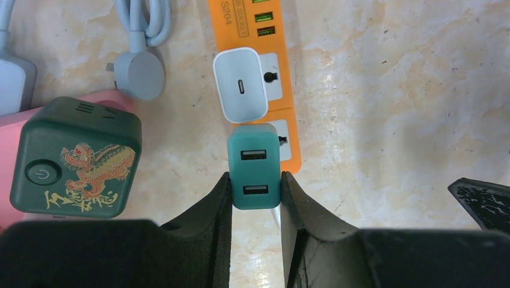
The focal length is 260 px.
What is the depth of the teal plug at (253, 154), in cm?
13.5
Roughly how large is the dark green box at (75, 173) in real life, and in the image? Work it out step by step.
Real size ≈ 7.0 cm
Endpoints: (68, 214), (88, 103)
Size in the image = √((88 − 68)² + (214 − 103)²) = 113 px
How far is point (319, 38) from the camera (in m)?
0.215
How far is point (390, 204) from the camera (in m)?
0.264
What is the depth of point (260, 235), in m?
0.265
